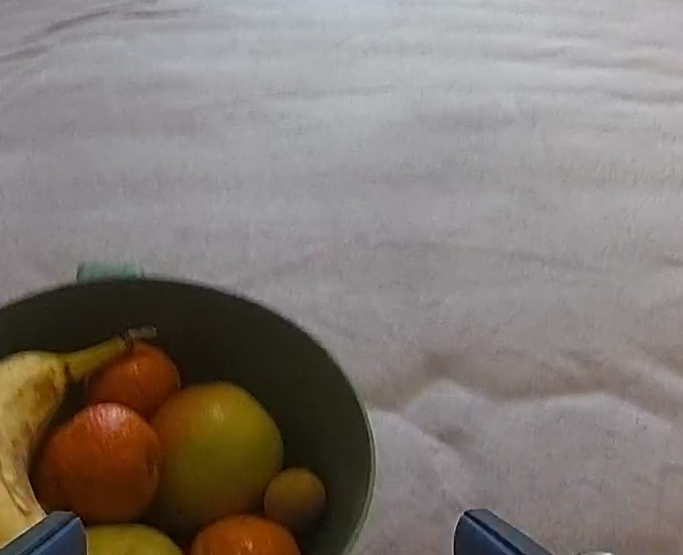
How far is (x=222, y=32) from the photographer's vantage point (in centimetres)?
93.6

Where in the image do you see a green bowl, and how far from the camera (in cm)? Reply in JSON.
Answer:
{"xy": [332, 398], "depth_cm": 31.1}

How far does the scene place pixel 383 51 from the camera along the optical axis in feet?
2.905

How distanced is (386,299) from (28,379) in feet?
0.786

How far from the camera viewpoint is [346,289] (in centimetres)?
47.7

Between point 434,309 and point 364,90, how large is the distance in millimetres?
379

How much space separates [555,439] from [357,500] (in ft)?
0.500

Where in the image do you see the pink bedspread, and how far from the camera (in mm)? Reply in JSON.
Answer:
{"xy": [365, 124], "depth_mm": 697}

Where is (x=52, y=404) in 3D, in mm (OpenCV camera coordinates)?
(-121, 52, 297)

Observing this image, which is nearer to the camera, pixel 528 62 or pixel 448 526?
pixel 448 526

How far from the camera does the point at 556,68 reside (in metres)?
0.873

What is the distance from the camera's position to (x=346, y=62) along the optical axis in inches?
33.47

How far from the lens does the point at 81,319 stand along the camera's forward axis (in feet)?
1.115

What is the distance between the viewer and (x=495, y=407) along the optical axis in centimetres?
39.7

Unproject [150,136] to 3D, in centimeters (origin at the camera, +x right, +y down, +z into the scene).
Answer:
(-17.1, -13.0, 66.4)

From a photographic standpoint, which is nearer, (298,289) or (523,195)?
(298,289)

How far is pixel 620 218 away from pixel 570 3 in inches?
29.75

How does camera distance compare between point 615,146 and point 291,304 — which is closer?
point 291,304

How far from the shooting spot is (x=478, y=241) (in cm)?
53.2
